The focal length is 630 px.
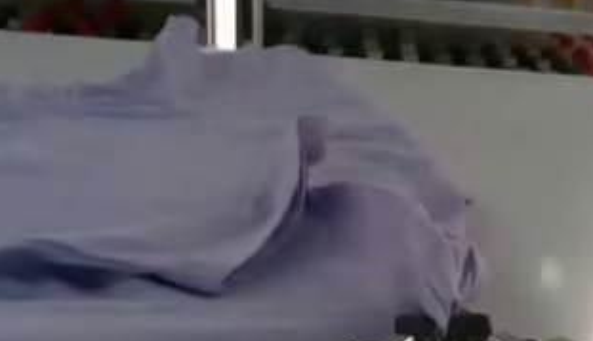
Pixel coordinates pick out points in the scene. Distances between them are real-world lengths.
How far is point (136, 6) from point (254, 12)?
0.364 m

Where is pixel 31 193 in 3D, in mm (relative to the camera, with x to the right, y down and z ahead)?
(-128, 12, 345)

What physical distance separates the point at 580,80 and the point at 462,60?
0.704 meters

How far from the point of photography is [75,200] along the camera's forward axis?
0.339 m

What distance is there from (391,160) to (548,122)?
0.623 ft

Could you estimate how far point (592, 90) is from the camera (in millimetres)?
534

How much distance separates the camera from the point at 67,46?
1.790 feet

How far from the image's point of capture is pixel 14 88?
46.4cm

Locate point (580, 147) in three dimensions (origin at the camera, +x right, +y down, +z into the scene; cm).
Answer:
(20.7, -1.7, 43.4)

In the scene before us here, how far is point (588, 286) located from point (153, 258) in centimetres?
20.7

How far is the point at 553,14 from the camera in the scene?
1.037 metres

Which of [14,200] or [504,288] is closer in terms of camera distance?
[504,288]

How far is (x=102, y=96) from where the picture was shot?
456 millimetres

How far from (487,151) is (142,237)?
9.33 inches

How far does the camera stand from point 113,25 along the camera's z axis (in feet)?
3.969

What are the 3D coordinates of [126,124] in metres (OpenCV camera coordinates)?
(-0.101, -0.028, 0.417)

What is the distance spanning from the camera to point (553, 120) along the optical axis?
473 mm

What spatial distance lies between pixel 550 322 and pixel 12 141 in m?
0.310

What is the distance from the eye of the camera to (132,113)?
17.08 inches
